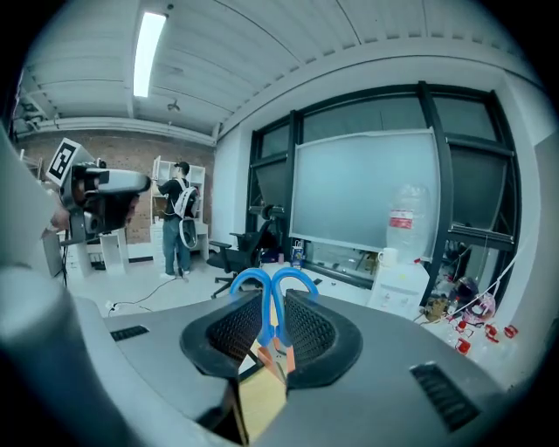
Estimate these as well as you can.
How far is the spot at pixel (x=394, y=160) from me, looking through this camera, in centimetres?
94.5 cm
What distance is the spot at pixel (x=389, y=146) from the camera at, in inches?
37.3 in
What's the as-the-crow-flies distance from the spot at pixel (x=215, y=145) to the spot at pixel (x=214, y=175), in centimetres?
69.4 cm
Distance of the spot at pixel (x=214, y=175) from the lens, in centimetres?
269.2 cm
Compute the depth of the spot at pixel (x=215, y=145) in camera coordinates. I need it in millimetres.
2510 mm
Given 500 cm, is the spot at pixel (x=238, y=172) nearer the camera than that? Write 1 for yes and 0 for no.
1
